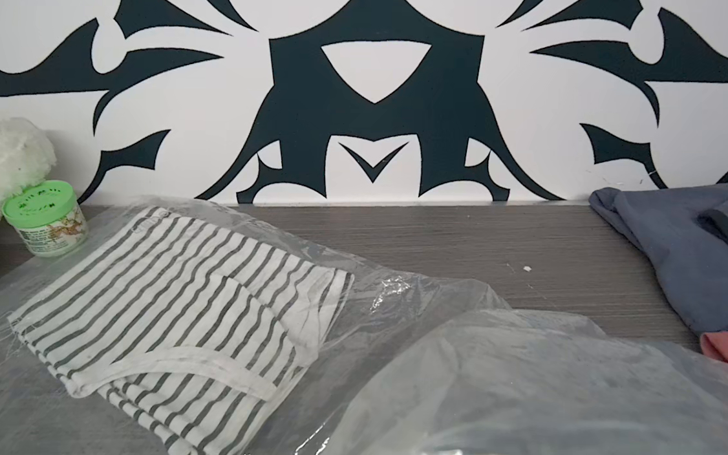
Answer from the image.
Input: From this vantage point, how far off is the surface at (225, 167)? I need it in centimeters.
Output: 53.7 centimeters, roughly.
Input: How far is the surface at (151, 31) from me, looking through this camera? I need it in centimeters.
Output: About 45.0 centimeters.
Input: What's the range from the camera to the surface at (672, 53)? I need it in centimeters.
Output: I'd say 51.2 centimeters.
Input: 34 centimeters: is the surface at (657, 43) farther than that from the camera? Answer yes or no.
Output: Yes.
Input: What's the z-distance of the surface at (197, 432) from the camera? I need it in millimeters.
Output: That's 311 millimeters.
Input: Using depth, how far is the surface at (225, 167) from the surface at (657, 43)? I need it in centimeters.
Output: ~50.4 centimeters
